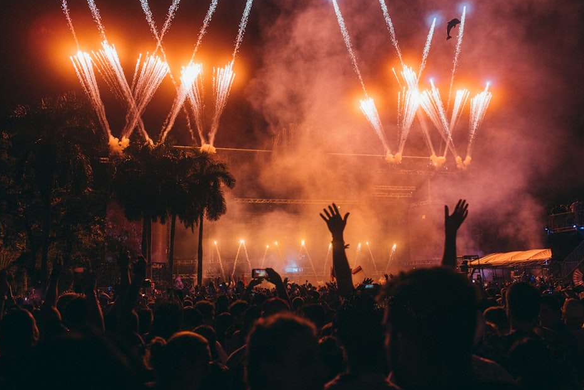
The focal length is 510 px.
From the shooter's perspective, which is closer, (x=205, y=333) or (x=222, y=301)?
(x=205, y=333)

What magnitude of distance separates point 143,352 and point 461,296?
3565 mm

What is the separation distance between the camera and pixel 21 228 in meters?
35.7

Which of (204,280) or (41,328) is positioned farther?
(204,280)

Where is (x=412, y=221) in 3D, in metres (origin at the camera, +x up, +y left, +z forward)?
(-2.92, -13.33, 56.62)

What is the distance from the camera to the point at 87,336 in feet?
4.63

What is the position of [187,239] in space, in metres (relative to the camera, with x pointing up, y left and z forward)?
(-4.59, 10.73, 52.55)

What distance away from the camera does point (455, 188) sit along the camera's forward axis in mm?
48647

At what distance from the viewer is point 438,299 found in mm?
1998

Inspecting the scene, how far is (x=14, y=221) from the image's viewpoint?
35.2 metres

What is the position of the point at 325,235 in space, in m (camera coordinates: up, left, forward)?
(-4.76, -3.88, 59.60)

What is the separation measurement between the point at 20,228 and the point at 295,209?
96.3 feet

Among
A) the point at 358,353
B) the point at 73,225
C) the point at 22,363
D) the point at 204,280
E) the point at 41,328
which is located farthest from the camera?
the point at 204,280

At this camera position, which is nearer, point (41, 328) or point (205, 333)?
point (205, 333)

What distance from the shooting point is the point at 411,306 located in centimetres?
203

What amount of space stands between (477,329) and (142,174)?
36.1 m

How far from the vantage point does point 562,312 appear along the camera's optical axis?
611cm

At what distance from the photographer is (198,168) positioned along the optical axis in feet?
130

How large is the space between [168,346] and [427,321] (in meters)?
1.72

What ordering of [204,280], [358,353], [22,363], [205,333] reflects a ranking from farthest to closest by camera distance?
1. [204,280]
2. [205,333]
3. [358,353]
4. [22,363]

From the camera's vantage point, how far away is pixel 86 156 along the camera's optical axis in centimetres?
3109

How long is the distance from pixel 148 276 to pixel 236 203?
831 inches

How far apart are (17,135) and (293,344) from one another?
3057 cm
